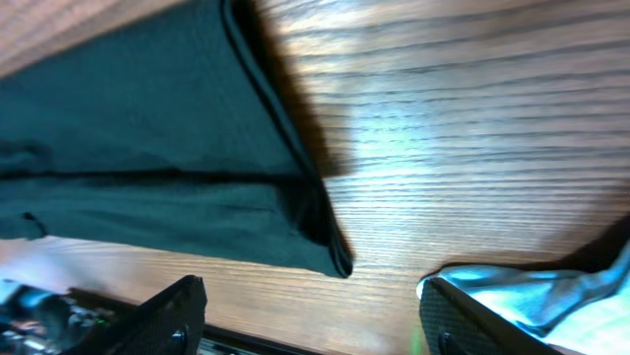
Could you tell me how far apart the spot at pixel x=118, y=131 and the spot at pixel x=358, y=220 really are?
Answer:
About 17.0 cm.
Could you tell me how far apart the spot at pixel x=63, y=242 and the spot at pixel x=350, y=47 really are?
Answer:
About 52.6 cm.
Could you tell me how far apart the spot at pixel x=514, y=121 and the spot at pixel x=507, y=113 really are?
Answer:
About 0.5 cm.
which of the spot at pixel x=118, y=131 and the spot at pixel x=218, y=91 does the camera see from farther away
Answer:
The spot at pixel x=118, y=131.
Looking at this photo, what's the depth of the spot at pixel x=350, y=47?
Answer:
About 12.8 cm.
Along the viewing direction, how far away is the spot at pixel x=358, y=220?
Answer:
About 19.6 cm.
checking depth order, the spot at pixel x=63, y=242 or the spot at pixel x=514, y=121 nearer the camera?
Answer:
The spot at pixel x=514, y=121.
What distance is the spot at pixel x=507, y=113 from the camera at?
Answer:
About 12.3 cm.
